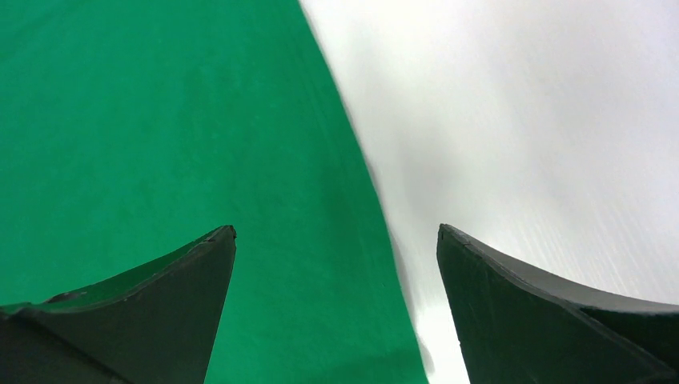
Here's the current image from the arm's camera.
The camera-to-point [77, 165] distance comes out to 26.8 cm.
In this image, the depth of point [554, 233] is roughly 19.6 cm.
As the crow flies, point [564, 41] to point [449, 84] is 7.0 cm.
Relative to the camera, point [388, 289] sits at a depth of 21.1 cm.
